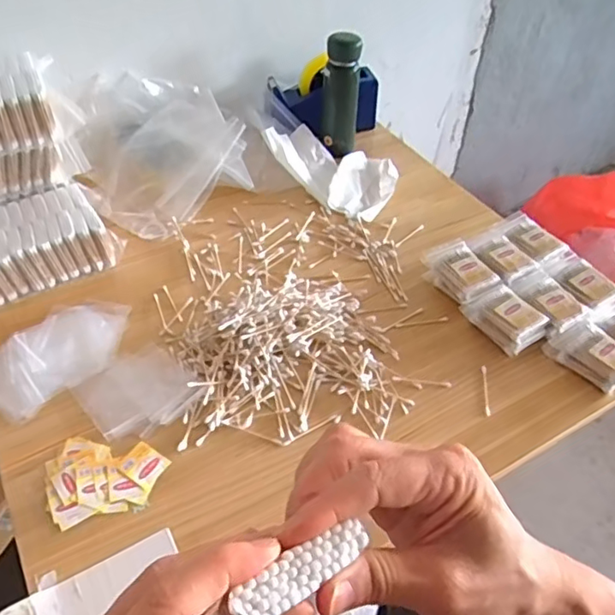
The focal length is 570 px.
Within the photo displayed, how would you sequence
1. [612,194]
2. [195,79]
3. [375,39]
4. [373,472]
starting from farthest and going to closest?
1. [612,194]
2. [375,39]
3. [195,79]
4. [373,472]

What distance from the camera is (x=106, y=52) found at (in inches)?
35.87

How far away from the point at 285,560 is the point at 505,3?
1.284 metres

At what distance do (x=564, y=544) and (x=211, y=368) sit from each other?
821 mm

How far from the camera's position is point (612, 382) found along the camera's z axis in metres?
0.684

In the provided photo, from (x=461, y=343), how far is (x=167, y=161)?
56.4 centimetres

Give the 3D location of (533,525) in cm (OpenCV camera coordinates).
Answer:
(44.3, 42.8, 112.5)

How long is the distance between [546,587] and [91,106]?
95.2 cm

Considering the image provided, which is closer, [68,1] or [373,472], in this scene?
[373,472]

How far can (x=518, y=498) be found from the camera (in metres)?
1.148

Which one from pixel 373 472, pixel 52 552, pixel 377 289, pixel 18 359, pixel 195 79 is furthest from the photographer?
pixel 195 79

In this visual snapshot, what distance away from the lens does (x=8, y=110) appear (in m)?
0.738

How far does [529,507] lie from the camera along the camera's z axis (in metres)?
1.140

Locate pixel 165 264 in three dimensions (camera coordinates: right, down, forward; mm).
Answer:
(-211, -64, 854)

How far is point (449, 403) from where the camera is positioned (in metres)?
0.701

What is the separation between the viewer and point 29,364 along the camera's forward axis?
714 millimetres

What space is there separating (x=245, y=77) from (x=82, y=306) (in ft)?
1.727

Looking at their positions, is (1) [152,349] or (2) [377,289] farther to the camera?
(2) [377,289]

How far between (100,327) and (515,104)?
1.151m

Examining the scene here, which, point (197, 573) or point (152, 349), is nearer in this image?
point (197, 573)

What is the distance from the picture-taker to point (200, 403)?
68.1 centimetres

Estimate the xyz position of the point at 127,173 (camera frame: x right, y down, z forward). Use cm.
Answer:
(-30.2, -22.5, 96.2)

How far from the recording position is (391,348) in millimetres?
748
